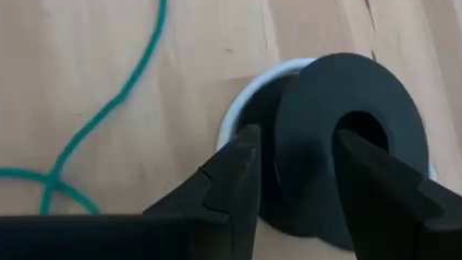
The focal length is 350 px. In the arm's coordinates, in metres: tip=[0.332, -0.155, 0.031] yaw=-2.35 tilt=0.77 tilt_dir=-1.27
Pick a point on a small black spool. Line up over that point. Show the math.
Small black spool: pixel (345, 94)
Spot straight below the gripper: (297, 142)
Offset right in the picture ≈ 0.019 m
Offset up in the picture ≈ 0.018 m
Picture right, in the arm's axes = (cos(yaw), sin(yaw)) = (cos(-2.35), sin(-2.35)) = (-0.703, -0.711)
Picture up, in the arm's axes = (-sin(yaw), cos(yaw)) = (0.711, -0.703)
Move = offset right × picture right + offset up × picture up = 0.019 × (-0.703, -0.711) + 0.018 × (0.711, -0.703) = (-0.001, -0.026) m
Target = tip + move = (0.332, -0.155) + (-0.001, -0.026) = (0.331, -0.181) m
Distance to move = √((-0.001)² + (-0.026)²) = 0.026 m
Lined up before the move (within 0.02 m)? 0.026 ≥ 0.02, so no
